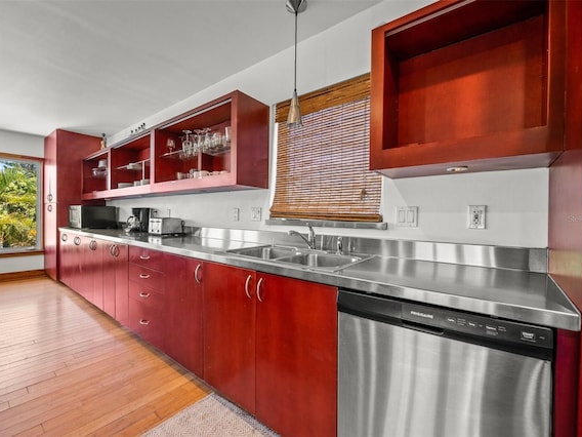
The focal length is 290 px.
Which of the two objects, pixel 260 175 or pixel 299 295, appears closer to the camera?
pixel 299 295

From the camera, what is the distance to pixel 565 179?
1.01 metres

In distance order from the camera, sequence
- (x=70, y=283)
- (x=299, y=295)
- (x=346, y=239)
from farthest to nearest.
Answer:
(x=70, y=283), (x=346, y=239), (x=299, y=295)

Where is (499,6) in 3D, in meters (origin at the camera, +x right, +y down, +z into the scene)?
(0.86, -0.88, 1.24)

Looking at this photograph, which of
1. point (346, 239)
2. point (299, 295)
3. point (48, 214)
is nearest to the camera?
point (299, 295)

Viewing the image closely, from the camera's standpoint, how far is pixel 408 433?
40.8 inches

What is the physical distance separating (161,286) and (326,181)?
1400 millimetres

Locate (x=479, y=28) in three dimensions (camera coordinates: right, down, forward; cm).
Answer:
(85, -86, 135)

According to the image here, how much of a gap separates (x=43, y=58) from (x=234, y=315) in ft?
8.67

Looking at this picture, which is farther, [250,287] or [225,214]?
[225,214]

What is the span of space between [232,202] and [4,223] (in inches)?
174

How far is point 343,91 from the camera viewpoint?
189 centimetres

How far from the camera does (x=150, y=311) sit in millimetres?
2175

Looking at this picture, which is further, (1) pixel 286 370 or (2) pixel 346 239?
(2) pixel 346 239

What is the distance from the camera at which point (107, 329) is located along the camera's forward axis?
2.67m

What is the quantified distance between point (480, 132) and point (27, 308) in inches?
178

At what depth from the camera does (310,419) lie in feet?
4.17

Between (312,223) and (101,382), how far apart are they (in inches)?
69.3

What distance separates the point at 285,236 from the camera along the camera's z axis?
2.13 meters

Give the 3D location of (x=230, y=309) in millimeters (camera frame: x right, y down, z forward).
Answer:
(-340, 501, 1582)

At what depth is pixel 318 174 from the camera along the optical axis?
2.03 meters

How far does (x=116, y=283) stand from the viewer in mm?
2622

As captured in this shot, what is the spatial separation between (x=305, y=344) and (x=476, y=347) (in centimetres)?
64
